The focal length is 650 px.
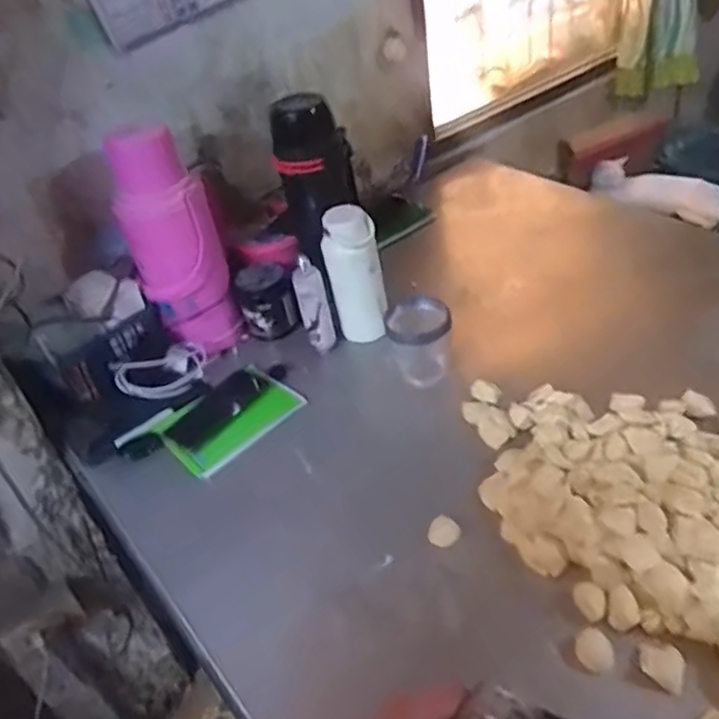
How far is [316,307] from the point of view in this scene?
113.5cm

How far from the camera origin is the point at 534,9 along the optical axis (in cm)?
238.6

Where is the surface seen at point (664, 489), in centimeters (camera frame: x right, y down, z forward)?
(36.3, 15.4, 76.5)

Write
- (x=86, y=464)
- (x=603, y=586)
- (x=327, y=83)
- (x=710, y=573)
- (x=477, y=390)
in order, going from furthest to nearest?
(x=327, y=83) > (x=86, y=464) > (x=477, y=390) > (x=603, y=586) > (x=710, y=573)

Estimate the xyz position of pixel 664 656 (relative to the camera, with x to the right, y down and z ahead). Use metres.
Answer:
(0.322, 0.312, 0.685)

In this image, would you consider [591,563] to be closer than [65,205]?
Yes

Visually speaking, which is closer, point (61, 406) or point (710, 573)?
point (710, 573)

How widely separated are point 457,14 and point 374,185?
1.144 metres

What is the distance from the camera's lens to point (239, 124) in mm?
1257

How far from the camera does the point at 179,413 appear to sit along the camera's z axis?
3.709 feet

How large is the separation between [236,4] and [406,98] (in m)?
0.509

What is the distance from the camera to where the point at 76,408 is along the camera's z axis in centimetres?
122.7

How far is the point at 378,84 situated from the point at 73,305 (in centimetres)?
89.7

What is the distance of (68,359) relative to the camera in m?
1.133

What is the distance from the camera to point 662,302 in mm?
1226

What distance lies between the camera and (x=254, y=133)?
1.275m

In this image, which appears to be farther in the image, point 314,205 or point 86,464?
point 314,205

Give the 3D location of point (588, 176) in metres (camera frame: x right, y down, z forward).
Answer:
(0.768, -0.614, 2.133)

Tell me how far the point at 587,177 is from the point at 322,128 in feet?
4.344

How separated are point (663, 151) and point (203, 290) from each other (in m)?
2.099

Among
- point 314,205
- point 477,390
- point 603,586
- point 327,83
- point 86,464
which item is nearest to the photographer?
point 603,586

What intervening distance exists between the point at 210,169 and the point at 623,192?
137.0 centimetres

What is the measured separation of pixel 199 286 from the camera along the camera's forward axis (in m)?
1.243
